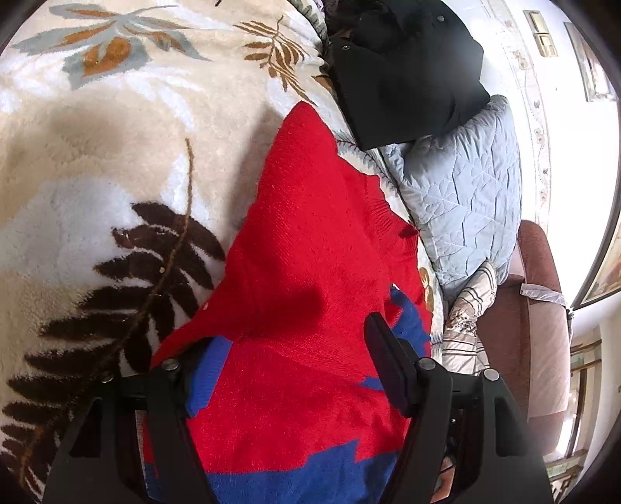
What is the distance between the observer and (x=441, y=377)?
64 mm

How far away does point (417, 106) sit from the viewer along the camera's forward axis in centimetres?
27.2

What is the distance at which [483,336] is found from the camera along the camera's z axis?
0.619 meters

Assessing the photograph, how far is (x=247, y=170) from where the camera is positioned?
143mm

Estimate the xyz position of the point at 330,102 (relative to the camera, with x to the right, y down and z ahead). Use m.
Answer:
(0.043, -0.206, 0.277)

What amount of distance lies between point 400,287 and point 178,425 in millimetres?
309

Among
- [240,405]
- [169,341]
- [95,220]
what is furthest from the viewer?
[240,405]

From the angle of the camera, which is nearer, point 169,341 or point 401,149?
point 169,341

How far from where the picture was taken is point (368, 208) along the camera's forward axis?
244 millimetres

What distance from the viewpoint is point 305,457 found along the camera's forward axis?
111mm

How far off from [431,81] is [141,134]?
38.4cm

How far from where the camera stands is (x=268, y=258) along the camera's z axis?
0.375 ft

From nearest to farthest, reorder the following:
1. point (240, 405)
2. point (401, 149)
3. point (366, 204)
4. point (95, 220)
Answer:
point (95, 220) → point (240, 405) → point (366, 204) → point (401, 149)

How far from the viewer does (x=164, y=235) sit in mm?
95

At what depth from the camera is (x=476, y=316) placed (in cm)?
57.0

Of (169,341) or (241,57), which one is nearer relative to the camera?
(169,341)

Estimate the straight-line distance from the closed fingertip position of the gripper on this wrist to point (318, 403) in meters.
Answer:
0.064

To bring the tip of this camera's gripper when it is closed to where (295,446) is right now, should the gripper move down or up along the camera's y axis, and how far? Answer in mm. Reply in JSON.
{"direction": "down", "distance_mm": 82}

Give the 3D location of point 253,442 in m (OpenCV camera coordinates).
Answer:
(-0.025, 0.102, 0.098)

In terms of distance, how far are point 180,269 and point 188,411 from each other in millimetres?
64

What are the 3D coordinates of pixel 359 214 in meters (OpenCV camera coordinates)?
(0.057, -0.037, 0.220)

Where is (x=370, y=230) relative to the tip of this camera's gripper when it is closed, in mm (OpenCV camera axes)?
(73, -58, 106)

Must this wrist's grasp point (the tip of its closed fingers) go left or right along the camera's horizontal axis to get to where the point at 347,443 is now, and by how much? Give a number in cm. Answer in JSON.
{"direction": "right", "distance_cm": 4.1}

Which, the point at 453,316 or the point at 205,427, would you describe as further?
the point at 453,316

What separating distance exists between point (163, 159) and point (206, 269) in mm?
58

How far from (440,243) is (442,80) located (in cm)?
33.7

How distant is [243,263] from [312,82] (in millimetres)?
272
